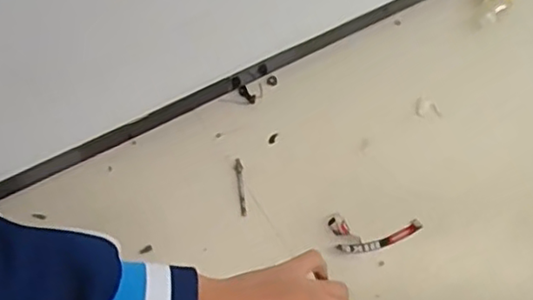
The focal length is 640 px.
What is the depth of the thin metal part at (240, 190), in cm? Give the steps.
Opposite edges: (237, 158), (246, 216)
Real size ≈ 10.7 cm
Size in pixels = sqrt((246 - 237)^2 + (216 - 158)^2) = 59 px
Distance from the camera = focal length * real size / size in pixels = 640 * 10.7 / 59 = 116.1 cm
